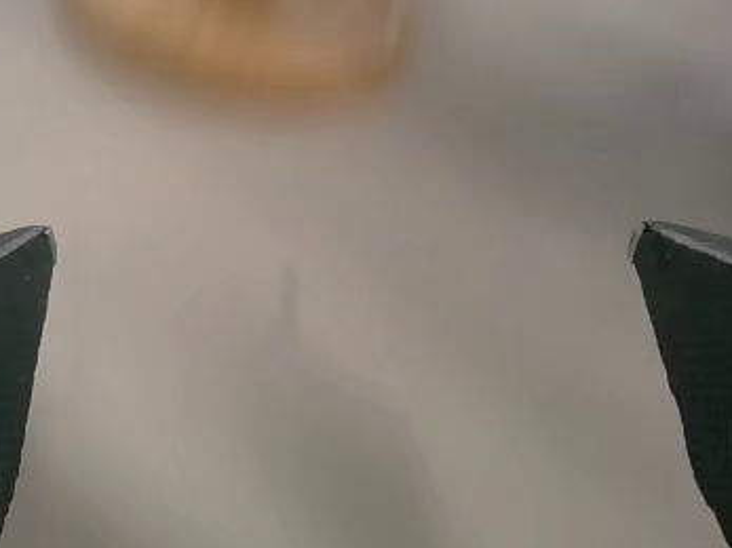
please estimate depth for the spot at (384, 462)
0.160 meters

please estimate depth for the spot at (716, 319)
0.089 meters

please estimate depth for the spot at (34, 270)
0.091 meters

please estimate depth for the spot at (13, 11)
0.239 meters

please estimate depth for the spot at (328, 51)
0.259 meters

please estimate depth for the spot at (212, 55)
0.238 meters

